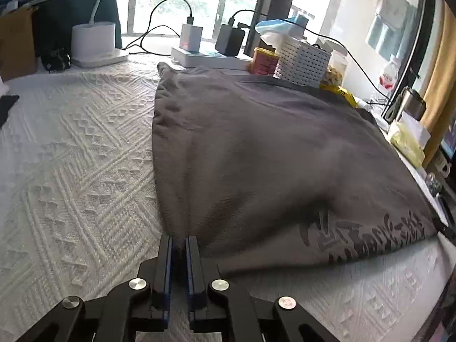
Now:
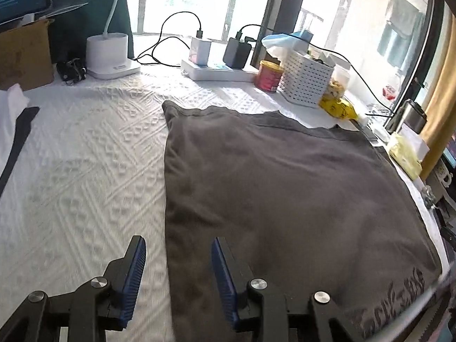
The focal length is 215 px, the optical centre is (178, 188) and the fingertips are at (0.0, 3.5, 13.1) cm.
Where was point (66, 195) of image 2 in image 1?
[36, 182]
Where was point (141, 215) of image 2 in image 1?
[124, 203]
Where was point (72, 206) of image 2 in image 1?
[42, 195]
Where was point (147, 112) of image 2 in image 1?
[134, 95]
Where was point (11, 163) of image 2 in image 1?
out of view
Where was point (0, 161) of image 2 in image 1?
out of view
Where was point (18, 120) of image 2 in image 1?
out of view
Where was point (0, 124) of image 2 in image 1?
out of view
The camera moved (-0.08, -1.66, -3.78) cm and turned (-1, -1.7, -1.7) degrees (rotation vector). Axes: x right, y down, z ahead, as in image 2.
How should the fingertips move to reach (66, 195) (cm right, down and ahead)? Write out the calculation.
In image 1: (36, 182)
Lens distortion: too large to triangulate
Depth by eye ≈ 18.3 cm
Right of the camera ≈ -10.6 cm
Down from the camera ≈ 0.7 cm
Offset = (right, down, depth) - fingertips = (-10.6, 0.7, 18.3) - (0.0, 3.5, 13.1) = (-10.6, -2.8, 5.2) cm
Would closing now pinch that exact spot? no
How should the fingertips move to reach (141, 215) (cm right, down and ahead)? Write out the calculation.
In image 1: (124, 203)
Lens distortion: small
Corrected for the turn = (124, 203) rotated by (1, 1.7, 1.7) degrees = (130, 198)
Disparity in y = 198 - 215 = -17 px
Pixels from centre = 198 - 188 = 10 px
Depth = (focal length · move down - pixels from centre · move ahead) / disparity = (215 · (-1.66) - 10 · (-3.78)) / (-17) = (-356.9 - (-37.8)) / (-17) = -319.1 / (-17) = 18.8 cm
Right of the camera = (x - centre x) · depth / focal length = (141 - 178) · 18.8 / 215 = -3.2 cm
Down from the camera = (y - centre y) · depth / focal length = (215 - 188) · 18.8 / 215 = 2.4 cm
Offset = (right, down, depth) - fingertips = (-3.2, 2.4, 18.8) - (0.0, 3.5, 13.1) = (-3.2, -1.1, 5.7) cm
Would closing now pinch that exact spot? no
